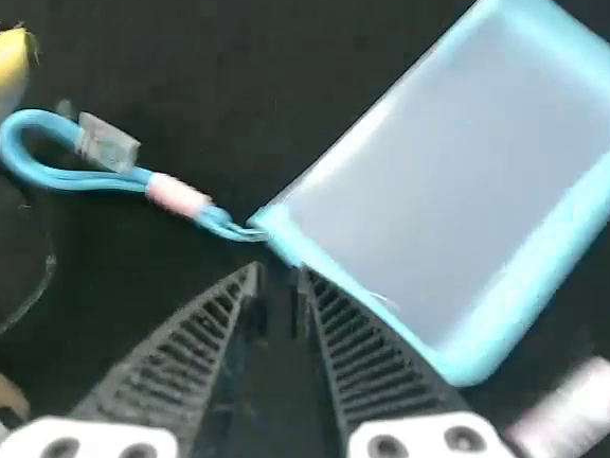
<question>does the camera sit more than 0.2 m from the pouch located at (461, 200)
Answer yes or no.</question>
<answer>Yes</answer>
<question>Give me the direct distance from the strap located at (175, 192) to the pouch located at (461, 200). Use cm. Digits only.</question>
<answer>15.9</answer>
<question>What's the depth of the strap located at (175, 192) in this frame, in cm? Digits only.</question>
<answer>26.3</answer>
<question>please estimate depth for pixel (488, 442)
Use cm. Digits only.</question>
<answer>7.8</answer>
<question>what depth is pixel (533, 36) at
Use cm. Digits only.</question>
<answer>30.8</answer>
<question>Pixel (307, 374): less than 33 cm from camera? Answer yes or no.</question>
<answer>Yes</answer>
